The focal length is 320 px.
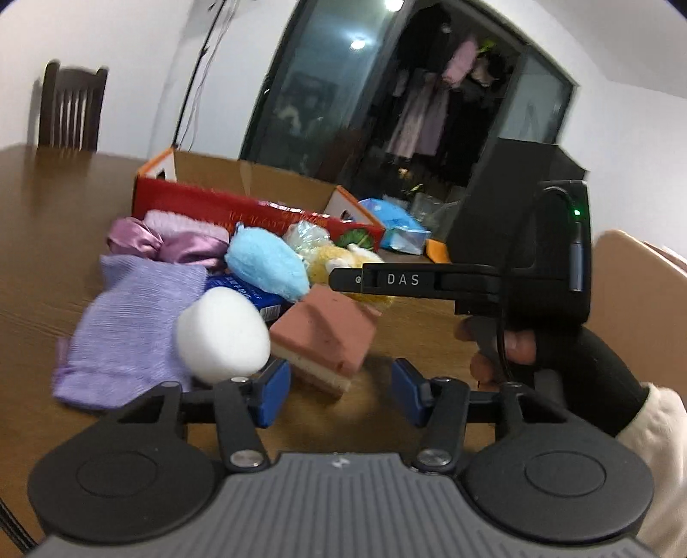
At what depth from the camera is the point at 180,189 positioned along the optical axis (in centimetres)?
29.9

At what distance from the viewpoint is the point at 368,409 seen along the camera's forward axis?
0.220 metres

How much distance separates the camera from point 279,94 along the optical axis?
1.678 meters

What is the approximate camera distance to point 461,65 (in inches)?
81.98

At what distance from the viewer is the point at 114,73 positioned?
81.3cm

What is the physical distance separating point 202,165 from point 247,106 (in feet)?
4.771

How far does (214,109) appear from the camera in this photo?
1.548 meters

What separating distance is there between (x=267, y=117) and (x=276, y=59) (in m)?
0.377

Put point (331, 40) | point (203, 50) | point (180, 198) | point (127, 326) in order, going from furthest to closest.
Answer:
1. point (331, 40)
2. point (203, 50)
3. point (180, 198)
4. point (127, 326)

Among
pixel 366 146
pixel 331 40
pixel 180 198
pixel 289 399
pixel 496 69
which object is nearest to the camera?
pixel 289 399

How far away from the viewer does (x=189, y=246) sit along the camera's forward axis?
239mm

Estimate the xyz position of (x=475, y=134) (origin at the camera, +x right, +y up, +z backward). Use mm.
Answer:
(1427, 1640, -2953)

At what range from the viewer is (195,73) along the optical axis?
1278mm

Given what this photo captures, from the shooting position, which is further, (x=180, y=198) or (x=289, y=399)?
(x=180, y=198)

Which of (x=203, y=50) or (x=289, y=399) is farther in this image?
(x=203, y=50)

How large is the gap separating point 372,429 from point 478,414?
0.127 m

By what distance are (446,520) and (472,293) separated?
0.463ft

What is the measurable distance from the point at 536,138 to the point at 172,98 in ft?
8.924

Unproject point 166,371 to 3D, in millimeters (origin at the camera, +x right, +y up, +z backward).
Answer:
(-99, -47, -158)

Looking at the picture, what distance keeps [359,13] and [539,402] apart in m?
2.261

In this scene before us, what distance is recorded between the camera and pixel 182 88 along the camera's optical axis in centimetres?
144.4

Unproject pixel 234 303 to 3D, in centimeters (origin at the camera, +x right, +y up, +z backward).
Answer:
(-6.1, -0.9, -17.5)
